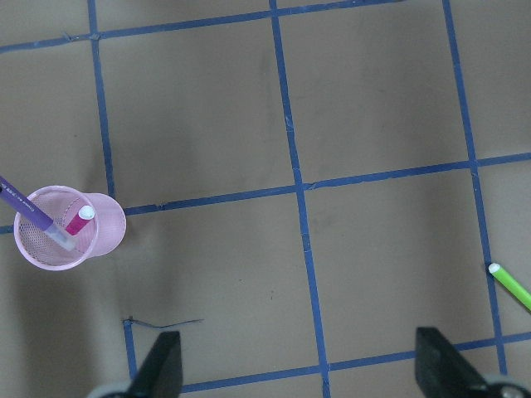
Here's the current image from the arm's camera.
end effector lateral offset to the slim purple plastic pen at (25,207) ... 23.1 cm left.
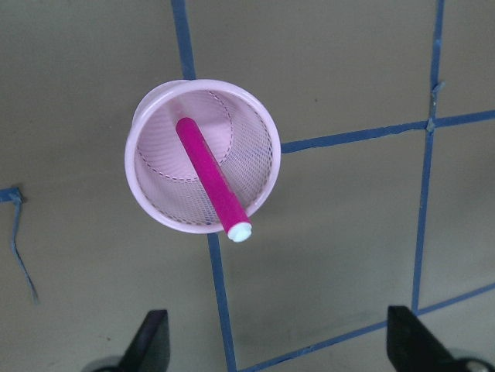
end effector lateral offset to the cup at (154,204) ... 6.8 cm left.
